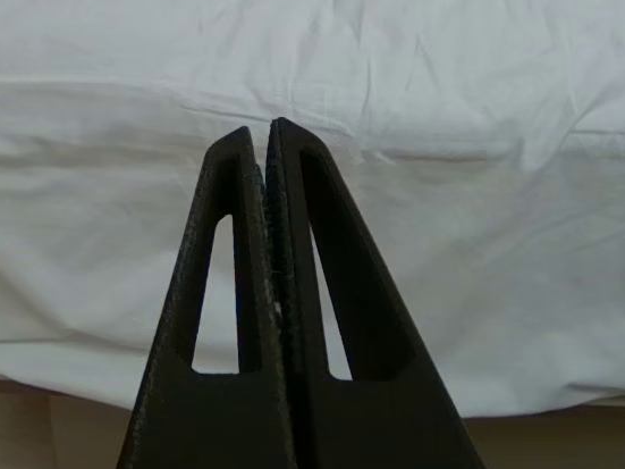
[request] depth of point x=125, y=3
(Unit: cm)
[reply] Estimated at 48.3 cm.
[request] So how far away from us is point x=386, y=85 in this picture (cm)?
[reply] Estimated at 48.1 cm.
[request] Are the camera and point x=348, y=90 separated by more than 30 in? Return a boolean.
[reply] False
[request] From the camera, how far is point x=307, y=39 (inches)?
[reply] Roughly 19.3 in.
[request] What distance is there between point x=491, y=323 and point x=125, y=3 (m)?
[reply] Close to 0.343 m.
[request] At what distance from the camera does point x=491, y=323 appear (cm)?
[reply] Maybe 55.8 cm.
